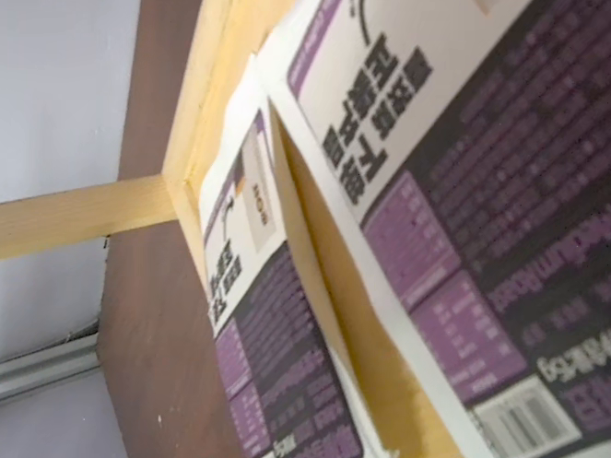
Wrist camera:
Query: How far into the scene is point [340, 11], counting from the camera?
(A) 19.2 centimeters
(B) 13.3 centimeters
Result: (B) 13.3 centimeters
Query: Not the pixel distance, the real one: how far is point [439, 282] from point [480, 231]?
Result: 1.6 centimeters
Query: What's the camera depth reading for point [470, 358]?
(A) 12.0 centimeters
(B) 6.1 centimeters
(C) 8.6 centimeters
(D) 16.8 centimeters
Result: (A) 12.0 centimeters
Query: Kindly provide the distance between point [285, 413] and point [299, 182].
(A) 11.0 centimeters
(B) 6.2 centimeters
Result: (B) 6.2 centimeters
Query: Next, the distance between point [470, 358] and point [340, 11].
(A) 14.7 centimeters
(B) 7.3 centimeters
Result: (B) 7.3 centimeters
